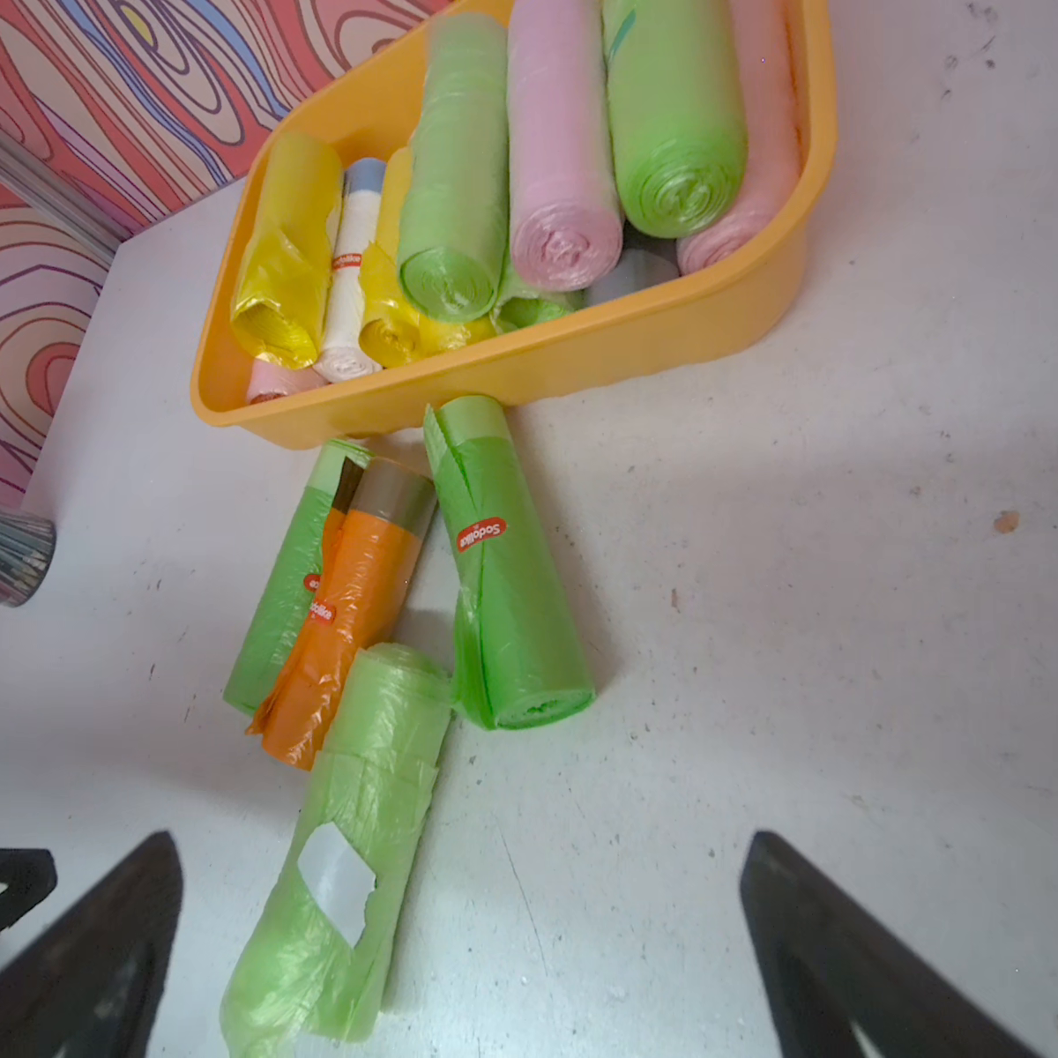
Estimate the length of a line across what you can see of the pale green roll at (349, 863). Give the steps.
Real span ≈ 5.2 cm
Edges: (292, 841), (406, 885)
Span in the image = √((406 − 292)² + (885 − 841)²) = 122 px
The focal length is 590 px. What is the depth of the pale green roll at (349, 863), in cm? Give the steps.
Distance from the camera = focal length × real span / span in the image = 590 × 5.2 / 122 = 25.1 cm
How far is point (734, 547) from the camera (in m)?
0.246
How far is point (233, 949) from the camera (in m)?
0.313
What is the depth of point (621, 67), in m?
0.247
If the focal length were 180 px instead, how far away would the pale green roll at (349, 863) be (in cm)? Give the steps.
Distance from the camera = focal length × real span / span in the image = 180 × 5.2 / 122 = 7.7 cm
